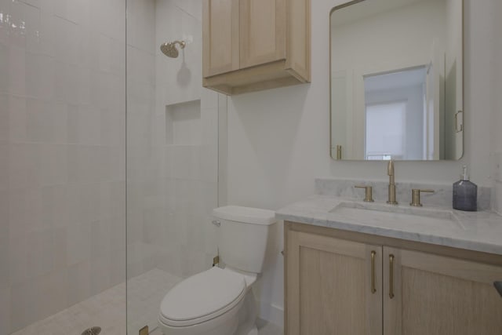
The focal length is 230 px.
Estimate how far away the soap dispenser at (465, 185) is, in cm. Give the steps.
Edge pixels: (465, 165), (465, 211)
Physical span ≈ 20.7 cm
Span in the image = 211 − 165 = 46 px
Distance = focal length × physical span / span in the image = 230 × 20.7 / 46 = 103.5 cm
